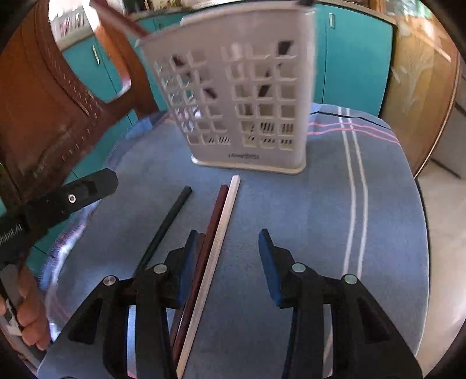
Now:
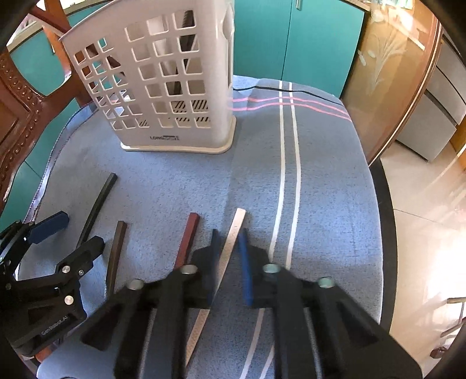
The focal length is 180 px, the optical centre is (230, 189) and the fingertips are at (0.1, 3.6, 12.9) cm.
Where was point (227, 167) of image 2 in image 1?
[304, 187]
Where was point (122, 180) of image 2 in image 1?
[196, 194]
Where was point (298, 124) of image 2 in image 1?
[361, 149]
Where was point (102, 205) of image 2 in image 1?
[176, 216]
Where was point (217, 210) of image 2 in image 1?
[300, 225]
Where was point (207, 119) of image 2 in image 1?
[291, 141]
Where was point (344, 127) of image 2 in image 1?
[396, 151]
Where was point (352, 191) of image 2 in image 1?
[407, 209]
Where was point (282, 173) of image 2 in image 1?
[352, 193]
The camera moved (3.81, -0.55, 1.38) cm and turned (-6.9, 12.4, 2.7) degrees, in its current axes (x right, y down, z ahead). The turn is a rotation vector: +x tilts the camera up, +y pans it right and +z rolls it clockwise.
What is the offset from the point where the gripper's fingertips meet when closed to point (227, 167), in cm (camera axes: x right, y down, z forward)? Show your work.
In image 1: (304, 187)
Lens distortion: too large to triangulate
Depth ~ 16.1 cm
Right of the camera = (x - centre x) * depth / focal length = (227 - 230) * 16.1 / 180 = -0.3 cm
Down from the camera = (y - centre y) * depth / focal length = (167 - 189) * 16.1 / 180 = -2.0 cm
From the fingertips = (right, down, depth) - fingertips = (-0.3, -2.0, 16.1) - (0.1, 3.6, 12.9) = (-0.4, -5.6, 3.2) cm
Between the fingers? no
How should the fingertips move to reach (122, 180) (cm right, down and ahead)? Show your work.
In image 1: (196, 194)
Lens distortion: too large to triangulate
Depth ~ 16.0 cm
Right of the camera ~ -11.1 cm
Down from the camera ~ -0.9 cm
From the fingertips = (right, down, depth) - fingertips = (-11.1, -0.9, 16.0) - (0.1, 3.6, 12.9) = (-11.2, -4.5, 3.1) cm
Between the fingers? no
